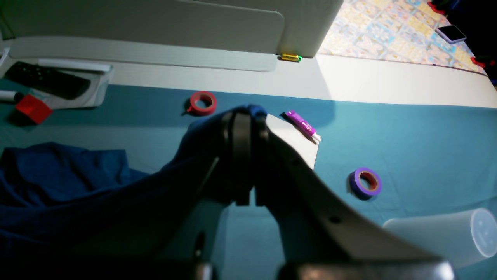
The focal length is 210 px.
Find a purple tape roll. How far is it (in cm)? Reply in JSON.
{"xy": [365, 182], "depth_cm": 37.9}
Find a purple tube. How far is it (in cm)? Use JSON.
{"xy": [303, 125], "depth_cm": 41.9}
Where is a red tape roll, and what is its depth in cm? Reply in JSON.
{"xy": [202, 102], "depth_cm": 41.2}
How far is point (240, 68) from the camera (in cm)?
48.6
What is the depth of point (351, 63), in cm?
57.6
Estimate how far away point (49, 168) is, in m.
0.294
